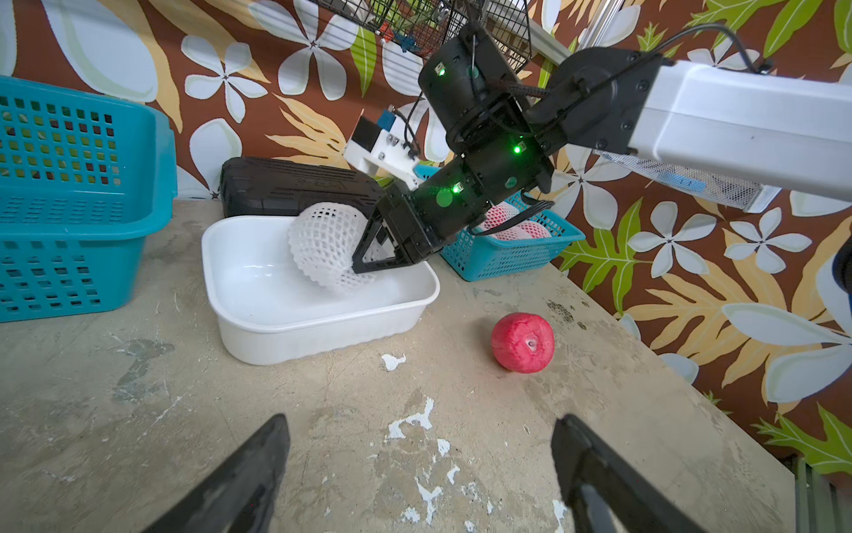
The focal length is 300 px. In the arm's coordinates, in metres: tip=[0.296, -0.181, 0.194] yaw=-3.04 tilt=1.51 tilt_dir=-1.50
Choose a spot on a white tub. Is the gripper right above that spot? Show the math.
White tub: at (323, 332)
Spot straight below the gripper: below the image
Offset right in the image ~ -0.052 m
Offset up in the image ~ 0.154 m
Image right, in the arm's axes = (cos(yaw), sin(yaw)) = (cos(-3.04), sin(-3.04)) = (-0.995, -0.101)
Image up, in the arm's axes = (-sin(yaw), cos(yaw)) = (0.101, -0.995)
Move = offset right * image right + offset up * image up = -0.052 * (-0.995, -0.101) + 0.154 * (0.101, -0.995) = (0.067, -0.148) m
Goal = tip + move = (0.296, -0.181) + (0.067, -0.148) = (0.363, -0.329) m
Distance to move = sqrt(0.067**2 + (-0.148)**2) = 0.162 m
Lined up (within 0.02 m)? 0.162 >= 0.02, so no
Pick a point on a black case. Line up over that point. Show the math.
Black case: at (295, 189)
Spot straight below the gripper: below the image
Offset right in the image ~ -0.154 m
Offset up in the image ~ 0.355 m
Image right, in the arm's axes = (cos(yaw), sin(yaw)) = (cos(-3.04), sin(-3.04)) = (-0.995, -0.101)
Image up, in the arm's axes = (-sin(yaw), cos(yaw)) = (0.101, -0.995)
Move = offset right * image right + offset up * image up = -0.154 * (-0.995, -0.101) + 0.355 * (0.101, -0.995) = (0.189, -0.338) m
Goal = tip + move = (0.296, -0.181) + (0.189, -0.338) = (0.485, -0.519) m
Distance to move = sqrt(0.189**2 + (-0.338)**2) = 0.387 m
Already lined up (within 0.02 m)? 0.387 >= 0.02, so no
